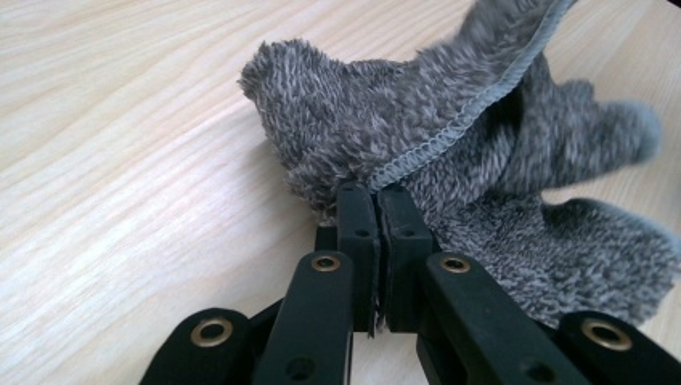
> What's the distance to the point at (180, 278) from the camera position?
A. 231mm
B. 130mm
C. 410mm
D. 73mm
B. 130mm
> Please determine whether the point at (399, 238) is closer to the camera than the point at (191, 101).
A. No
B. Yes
B. Yes
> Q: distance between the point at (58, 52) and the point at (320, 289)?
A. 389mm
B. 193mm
B. 193mm
